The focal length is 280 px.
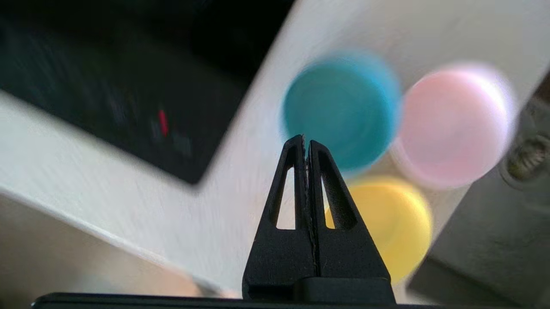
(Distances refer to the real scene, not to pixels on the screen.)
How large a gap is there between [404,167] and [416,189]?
33mm

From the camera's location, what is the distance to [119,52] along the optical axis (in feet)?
0.942

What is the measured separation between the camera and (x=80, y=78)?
29.0cm

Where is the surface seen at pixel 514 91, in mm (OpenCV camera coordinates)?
(261, -75, 306)

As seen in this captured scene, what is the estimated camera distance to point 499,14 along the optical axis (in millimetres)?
292

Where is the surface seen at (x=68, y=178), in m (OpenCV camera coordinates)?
(-0.239, 0.022, 0.311)

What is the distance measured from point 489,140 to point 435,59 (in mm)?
102

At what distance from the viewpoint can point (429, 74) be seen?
0.972 ft

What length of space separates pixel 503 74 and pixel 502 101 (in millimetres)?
46

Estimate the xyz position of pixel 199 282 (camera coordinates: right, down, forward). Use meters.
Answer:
(-0.097, 0.152, 0.340)

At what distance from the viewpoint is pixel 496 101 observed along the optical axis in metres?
0.284

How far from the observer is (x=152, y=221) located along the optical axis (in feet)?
1.066

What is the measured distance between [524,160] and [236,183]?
22.90 inches

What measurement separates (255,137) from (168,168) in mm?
105

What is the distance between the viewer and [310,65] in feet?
0.970

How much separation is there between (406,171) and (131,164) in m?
0.311

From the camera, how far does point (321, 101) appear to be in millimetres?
302

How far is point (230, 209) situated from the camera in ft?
1.069
